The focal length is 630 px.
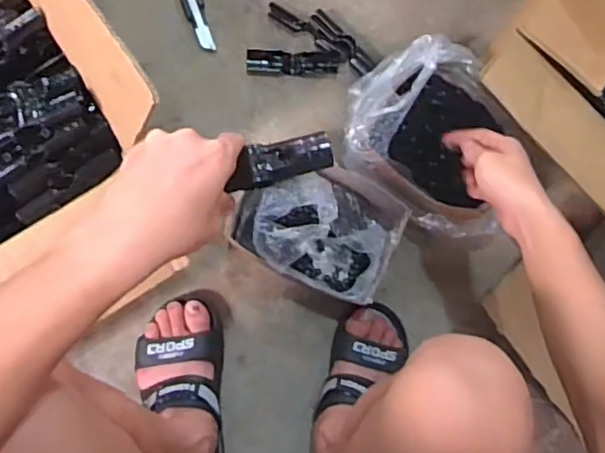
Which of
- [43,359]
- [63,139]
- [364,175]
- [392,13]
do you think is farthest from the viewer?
[392,13]

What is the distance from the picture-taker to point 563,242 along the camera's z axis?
57.8cm

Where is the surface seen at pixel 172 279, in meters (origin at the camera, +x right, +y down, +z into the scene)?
(-0.183, 0.075, 0.895)

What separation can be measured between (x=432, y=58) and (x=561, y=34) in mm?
165

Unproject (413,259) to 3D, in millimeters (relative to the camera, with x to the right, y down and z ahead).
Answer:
(161, 48, 914)

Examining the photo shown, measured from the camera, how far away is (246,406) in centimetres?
86.3

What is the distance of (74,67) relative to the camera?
0.72 meters

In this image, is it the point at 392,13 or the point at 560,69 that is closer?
the point at 560,69

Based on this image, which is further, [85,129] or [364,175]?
[364,175]

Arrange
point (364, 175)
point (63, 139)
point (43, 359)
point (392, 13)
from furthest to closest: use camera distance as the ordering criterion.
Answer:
point (392, 13) → point (364, 175) → point (63, 139) → point (43, 359)

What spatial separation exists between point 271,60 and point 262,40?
3.1 cm

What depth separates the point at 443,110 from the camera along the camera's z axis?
0.86m

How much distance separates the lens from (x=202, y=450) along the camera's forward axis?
0.73 meters

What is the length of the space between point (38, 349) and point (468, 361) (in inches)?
11.33

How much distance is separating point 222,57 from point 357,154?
0.25 meters

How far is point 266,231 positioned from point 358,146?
0.16m

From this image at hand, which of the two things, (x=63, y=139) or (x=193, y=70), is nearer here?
(x=63, y=139)

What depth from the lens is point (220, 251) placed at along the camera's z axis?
0.94 m

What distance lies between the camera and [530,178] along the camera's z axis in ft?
2.03

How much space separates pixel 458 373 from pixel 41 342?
0.914ft

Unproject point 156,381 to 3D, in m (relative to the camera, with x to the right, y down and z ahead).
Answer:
(-0.186, 0.198, 0.812)

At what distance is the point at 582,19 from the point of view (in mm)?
808

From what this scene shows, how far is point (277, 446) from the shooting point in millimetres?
858
